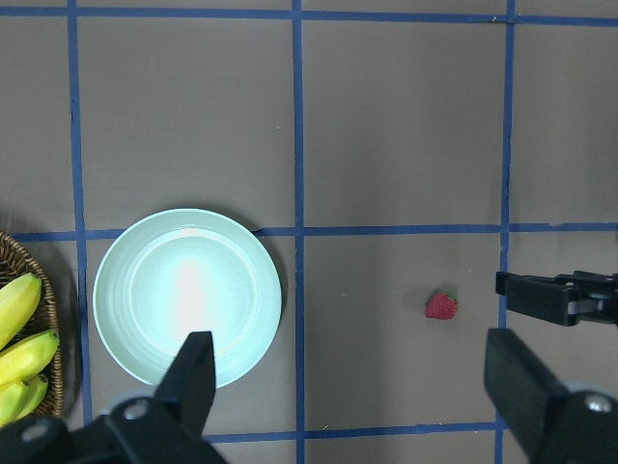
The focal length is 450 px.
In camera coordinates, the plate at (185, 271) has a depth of 49.7 cm.
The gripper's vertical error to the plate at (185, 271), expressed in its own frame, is 7.5 cm down.
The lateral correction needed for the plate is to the left.
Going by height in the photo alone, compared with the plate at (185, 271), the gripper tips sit lower.
